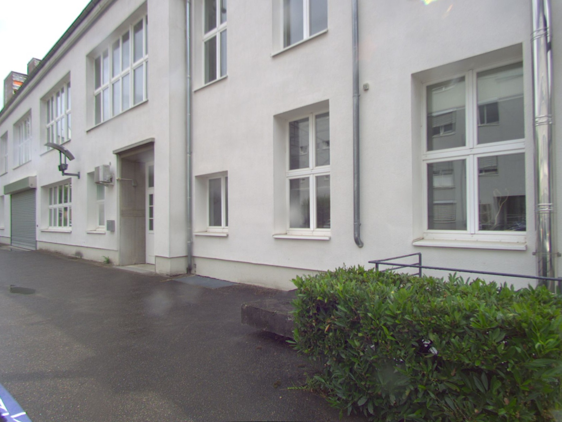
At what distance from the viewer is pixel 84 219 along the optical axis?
12664 mm

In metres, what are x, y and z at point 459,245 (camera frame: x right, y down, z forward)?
(2.48, 0.47, 4.98)

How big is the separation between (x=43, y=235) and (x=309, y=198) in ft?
49.1

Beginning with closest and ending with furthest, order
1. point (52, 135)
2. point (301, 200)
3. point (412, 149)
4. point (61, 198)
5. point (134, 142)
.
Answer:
point (412, 149)
point (301, 200)
point (134, 142)
point (61, 198)
point (52, 135)

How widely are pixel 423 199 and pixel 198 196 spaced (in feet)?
18.3

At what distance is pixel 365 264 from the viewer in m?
5.65

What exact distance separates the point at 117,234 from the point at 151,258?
1.27 metres

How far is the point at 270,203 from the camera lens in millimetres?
7058

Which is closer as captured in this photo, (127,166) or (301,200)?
(301,200)

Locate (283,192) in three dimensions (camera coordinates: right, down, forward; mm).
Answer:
(56, -365, 7210)

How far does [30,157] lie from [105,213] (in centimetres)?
1203

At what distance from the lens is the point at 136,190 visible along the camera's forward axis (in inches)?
435

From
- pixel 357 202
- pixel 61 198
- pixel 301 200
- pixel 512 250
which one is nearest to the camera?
pixel 512 250

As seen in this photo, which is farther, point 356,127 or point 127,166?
point 127,166

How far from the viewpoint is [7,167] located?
24.2 m

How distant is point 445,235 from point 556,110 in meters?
1.99

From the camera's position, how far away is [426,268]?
498 centimetres

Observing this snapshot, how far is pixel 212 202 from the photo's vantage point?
9332 mm

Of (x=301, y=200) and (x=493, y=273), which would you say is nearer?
(x=493, y=273)

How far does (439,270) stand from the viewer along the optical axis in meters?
4.87

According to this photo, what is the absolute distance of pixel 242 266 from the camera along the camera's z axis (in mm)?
7645

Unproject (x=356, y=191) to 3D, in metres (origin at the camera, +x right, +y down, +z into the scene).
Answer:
(1.22, -0.31, 5.71)

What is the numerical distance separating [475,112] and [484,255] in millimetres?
1949
